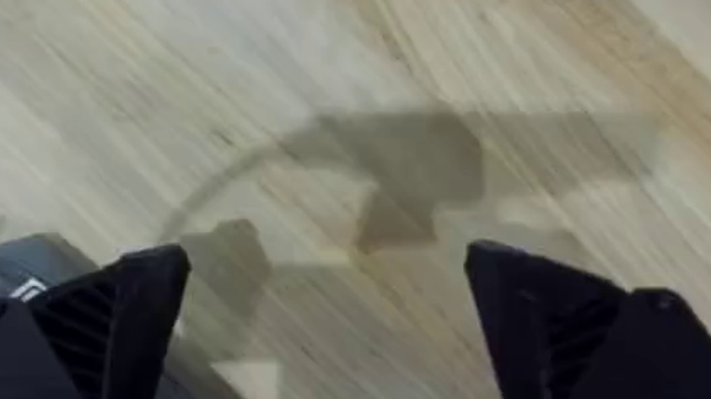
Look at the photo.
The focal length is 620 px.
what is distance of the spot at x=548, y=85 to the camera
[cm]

28.4 centimetres.

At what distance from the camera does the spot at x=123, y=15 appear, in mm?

280 millimetres.

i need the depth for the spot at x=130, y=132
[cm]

28.2 centimetres.

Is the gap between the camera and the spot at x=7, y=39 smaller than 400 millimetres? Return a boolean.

True

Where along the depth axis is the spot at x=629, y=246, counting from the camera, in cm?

28.7 centimetres.

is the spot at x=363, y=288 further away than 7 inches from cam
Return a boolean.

True

